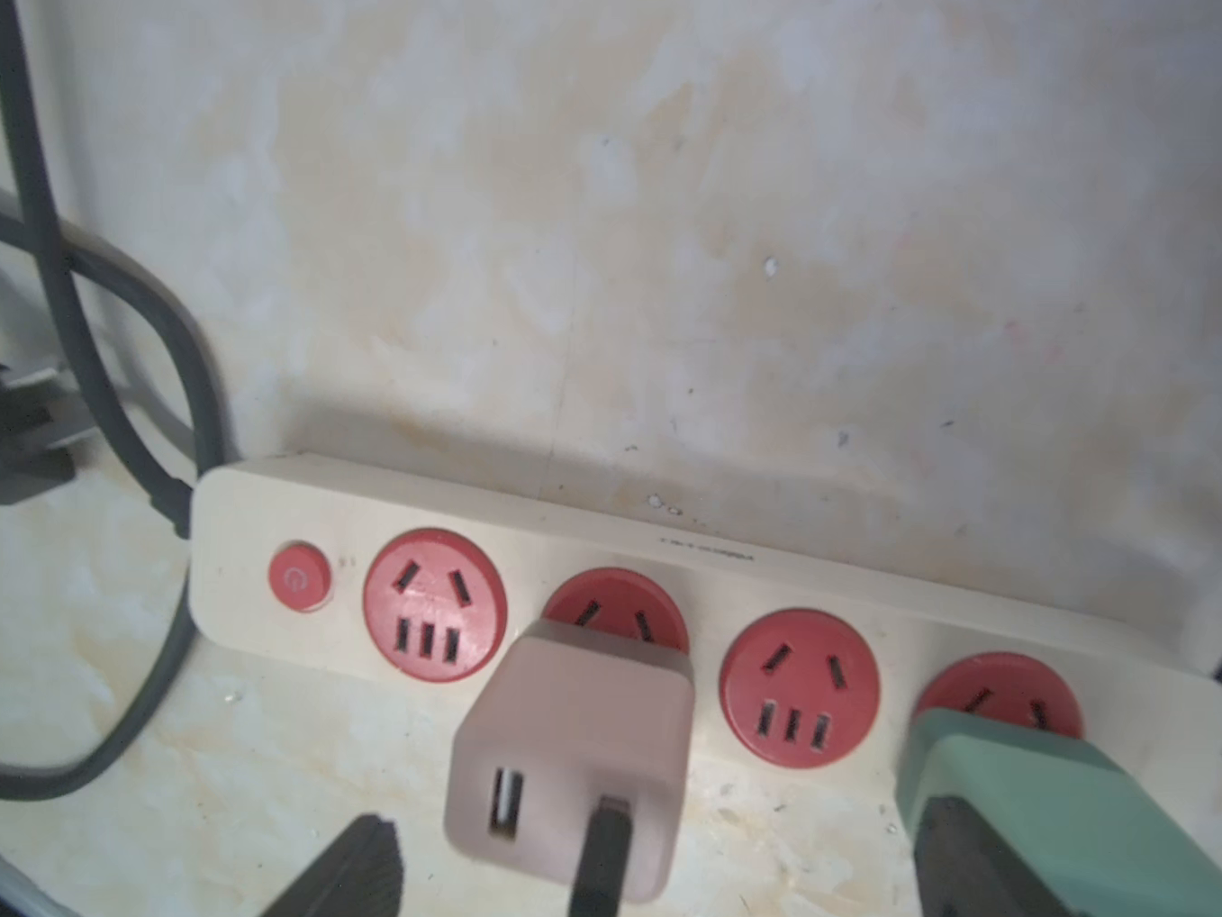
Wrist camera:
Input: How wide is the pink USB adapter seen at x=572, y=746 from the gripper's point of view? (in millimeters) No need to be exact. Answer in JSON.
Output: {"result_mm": 40}
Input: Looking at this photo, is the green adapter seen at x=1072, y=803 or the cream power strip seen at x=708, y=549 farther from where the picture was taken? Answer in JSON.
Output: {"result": "cream power strip"}
